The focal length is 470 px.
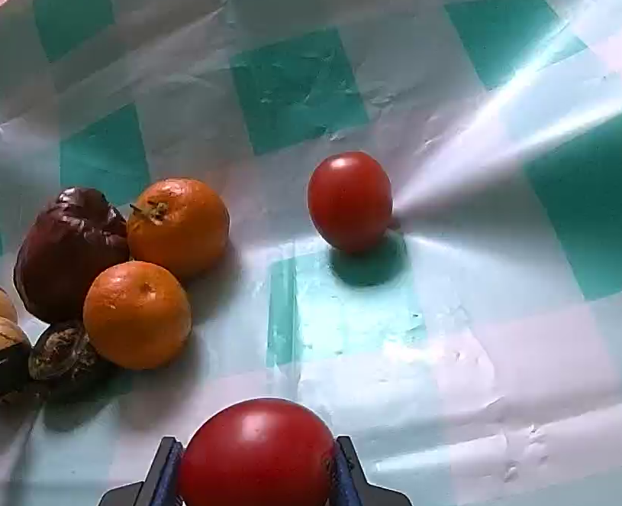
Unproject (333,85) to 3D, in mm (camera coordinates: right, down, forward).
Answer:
(12, -80, 214)

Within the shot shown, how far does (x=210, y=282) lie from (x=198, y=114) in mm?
88

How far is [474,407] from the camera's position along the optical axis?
0.408 feet

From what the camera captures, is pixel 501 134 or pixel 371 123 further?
pixel 371 123

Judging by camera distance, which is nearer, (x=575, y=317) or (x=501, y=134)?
(x=575, y=317)

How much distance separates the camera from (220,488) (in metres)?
0.092

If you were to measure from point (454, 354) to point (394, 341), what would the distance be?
0.069ft

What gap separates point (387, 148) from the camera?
205 mm

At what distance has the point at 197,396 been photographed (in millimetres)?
157

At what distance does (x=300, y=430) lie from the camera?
103 millimetres

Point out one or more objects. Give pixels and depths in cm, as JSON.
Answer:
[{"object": "checked tablecloth", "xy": [613, 212], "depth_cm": 13.9}, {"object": "red tomato", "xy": [259, 468], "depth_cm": 9.4}]

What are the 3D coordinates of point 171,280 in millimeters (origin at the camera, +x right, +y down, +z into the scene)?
(-52, 10, 171)

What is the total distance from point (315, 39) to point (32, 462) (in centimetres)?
23.2

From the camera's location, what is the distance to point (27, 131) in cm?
25.0

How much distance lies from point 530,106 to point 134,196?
0.192m

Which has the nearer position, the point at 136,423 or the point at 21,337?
the point at 136,423

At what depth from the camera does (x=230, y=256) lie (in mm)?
209

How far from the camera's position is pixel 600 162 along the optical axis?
142mm
